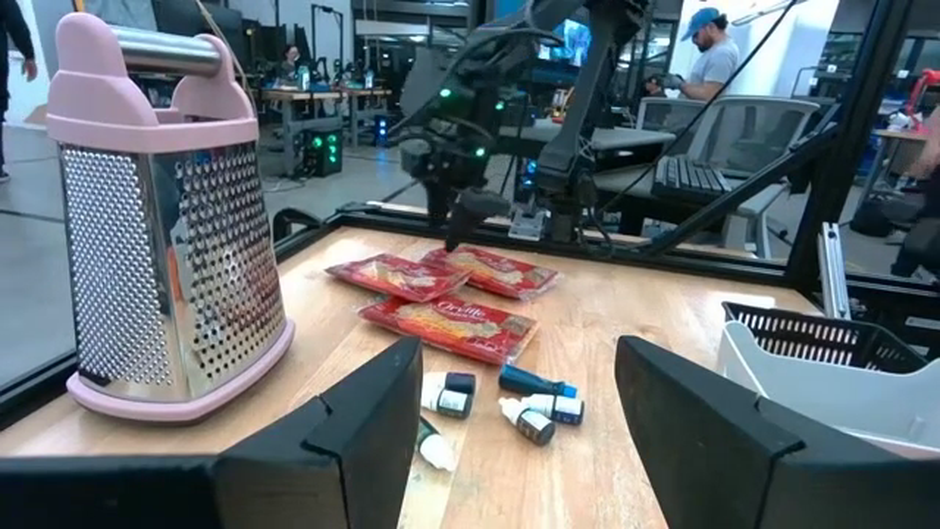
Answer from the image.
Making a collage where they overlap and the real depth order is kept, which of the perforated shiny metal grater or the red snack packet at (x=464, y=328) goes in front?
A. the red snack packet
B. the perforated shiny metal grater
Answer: B
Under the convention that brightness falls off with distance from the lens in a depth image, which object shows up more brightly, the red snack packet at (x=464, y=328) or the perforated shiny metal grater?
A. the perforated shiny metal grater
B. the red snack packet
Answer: A
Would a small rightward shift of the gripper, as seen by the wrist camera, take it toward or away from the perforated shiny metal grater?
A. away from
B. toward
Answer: A
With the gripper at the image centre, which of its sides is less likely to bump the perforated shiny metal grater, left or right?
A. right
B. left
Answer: A
